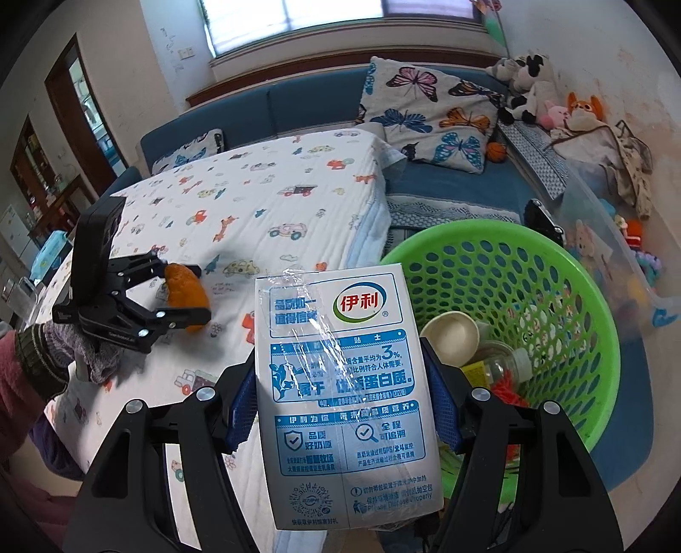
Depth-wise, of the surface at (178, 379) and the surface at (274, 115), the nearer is the surface at (178, 379).
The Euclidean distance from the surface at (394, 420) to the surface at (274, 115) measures 139 cm.
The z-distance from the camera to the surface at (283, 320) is 10 cm.
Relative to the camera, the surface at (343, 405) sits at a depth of 8 cm.
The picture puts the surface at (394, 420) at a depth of 8 cm.
